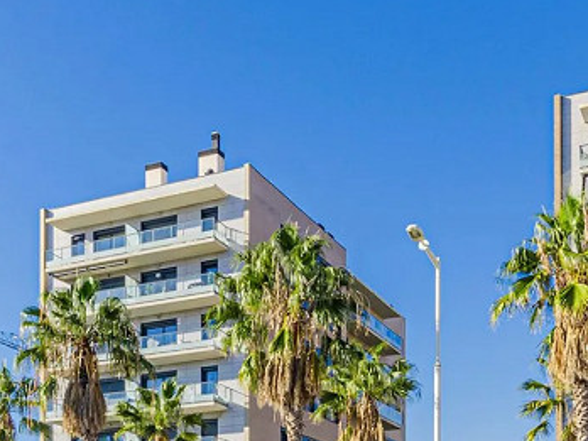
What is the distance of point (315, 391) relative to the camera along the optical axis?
32570 mm

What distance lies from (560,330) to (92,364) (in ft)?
54.8

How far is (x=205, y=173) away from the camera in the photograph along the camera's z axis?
65380 millimetres

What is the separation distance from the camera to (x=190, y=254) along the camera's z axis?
6061cm

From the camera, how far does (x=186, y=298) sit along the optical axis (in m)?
58.7

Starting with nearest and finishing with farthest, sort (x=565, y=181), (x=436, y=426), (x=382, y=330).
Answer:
(x=436, y=426)
(x=565, y=181)
(x=382, y=330)

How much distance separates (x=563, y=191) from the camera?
52.0 meters

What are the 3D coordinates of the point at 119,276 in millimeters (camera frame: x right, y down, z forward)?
(-9965, 3192, 62961)

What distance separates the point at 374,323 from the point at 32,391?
36891 millimetres

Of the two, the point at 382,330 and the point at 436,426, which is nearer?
the point at 436,426

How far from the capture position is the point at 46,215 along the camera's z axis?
65.2 m

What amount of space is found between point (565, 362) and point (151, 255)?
36.0m

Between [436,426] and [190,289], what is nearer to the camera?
[436,426]

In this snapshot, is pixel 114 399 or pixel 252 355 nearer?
pixel 252 355

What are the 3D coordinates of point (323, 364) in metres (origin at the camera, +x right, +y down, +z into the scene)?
(0.88, 4.31, 33.07)

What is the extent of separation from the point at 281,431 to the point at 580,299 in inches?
1443

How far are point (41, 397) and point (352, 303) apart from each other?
515 inches

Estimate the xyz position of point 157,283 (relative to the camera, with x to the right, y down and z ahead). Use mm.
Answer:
(-7491, 3456, 60845)

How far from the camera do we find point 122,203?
62.0 m

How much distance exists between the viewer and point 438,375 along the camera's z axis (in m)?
31.1

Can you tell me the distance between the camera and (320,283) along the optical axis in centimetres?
3300

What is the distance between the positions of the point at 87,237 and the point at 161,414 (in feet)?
82.0

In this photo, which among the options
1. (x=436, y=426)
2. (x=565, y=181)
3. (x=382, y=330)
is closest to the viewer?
(x=436, y=426)
